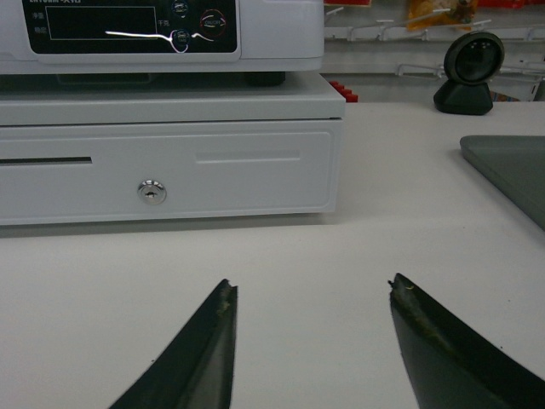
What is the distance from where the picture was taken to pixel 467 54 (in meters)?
0.619

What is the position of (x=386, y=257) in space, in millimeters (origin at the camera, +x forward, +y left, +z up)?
(273, -85, -38)

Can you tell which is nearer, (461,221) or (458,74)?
(461,221)

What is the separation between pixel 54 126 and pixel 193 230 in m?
0.128

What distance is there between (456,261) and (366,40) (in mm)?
1025

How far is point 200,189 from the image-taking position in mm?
279

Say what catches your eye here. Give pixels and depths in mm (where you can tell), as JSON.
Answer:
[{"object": "register", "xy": [163, 35], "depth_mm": 230}, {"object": "small round lock", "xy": [152, 192], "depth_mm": 274}, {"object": "white cash drawer", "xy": [171, 170], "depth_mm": 269}, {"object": "silver tray", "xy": [511, 170]}]

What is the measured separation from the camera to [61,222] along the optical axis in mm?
308

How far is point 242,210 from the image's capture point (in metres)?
0.295

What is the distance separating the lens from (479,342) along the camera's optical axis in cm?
7.3

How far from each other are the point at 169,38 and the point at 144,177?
0.338 ft

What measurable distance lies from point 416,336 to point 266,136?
204mm

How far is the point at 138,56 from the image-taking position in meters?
0.232

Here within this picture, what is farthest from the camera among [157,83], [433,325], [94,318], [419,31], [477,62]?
[419,31]

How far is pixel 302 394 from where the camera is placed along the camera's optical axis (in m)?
0.176

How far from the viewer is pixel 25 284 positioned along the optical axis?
9.61 inches

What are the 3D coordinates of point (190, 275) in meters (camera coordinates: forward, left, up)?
(0.253, 0.065, -0.048)

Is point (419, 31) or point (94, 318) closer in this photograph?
point (94, 318)
